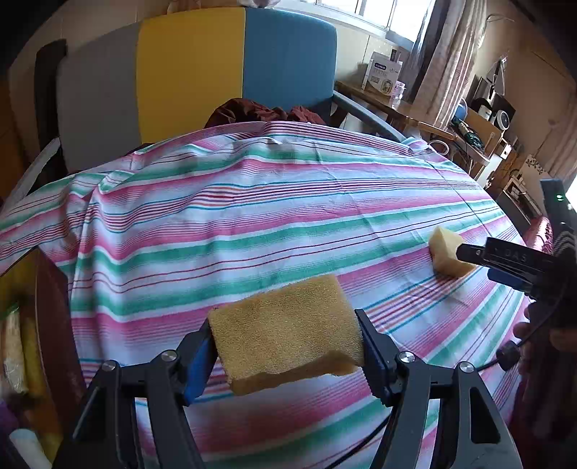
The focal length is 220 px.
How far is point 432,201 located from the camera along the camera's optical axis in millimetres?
331

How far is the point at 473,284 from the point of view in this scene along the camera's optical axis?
0.23 metres

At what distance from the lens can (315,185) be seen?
0.28 meters

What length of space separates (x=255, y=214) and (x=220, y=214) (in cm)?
3.8

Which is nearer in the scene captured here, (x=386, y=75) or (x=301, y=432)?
(x=301, y=432)

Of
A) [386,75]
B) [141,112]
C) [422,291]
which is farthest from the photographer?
[386,75]

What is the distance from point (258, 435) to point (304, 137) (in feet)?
1.27

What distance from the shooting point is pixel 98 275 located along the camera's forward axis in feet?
0.47

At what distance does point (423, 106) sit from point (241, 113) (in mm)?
1321

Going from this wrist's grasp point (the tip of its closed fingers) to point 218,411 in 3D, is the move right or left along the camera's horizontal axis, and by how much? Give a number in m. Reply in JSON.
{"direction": "left", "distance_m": 0.047}

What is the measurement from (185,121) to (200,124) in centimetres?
5.6

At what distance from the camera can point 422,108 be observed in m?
1.03

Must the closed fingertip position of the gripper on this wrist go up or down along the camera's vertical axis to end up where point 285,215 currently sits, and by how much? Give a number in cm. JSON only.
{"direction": "up", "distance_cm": 7.6}

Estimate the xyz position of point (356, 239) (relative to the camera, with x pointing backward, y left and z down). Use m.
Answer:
(-0.240, -0.077, -0.015)

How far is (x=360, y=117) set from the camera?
0.65 meters

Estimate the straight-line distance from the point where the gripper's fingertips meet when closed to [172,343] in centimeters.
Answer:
9.1

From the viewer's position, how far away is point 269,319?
9.4cm

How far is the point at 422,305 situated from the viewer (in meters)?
0.20

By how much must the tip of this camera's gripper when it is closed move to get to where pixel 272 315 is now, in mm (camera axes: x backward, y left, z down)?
(35, 6, -7)

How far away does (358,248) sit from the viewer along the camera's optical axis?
0.23 metres

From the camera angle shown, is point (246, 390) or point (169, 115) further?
point (169, 115)

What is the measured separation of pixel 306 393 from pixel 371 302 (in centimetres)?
10.2

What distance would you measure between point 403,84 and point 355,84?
36.8 cm

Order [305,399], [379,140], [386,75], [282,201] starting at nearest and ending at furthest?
[305,399] < [282,201] < [379,140] < [386,75]

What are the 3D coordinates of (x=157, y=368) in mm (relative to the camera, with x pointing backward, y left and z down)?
(-61, 46, 41)

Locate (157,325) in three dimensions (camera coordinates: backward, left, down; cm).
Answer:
(-14.5, 10.1, 5.7)

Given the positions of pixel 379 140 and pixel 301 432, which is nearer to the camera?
pixel 301 432
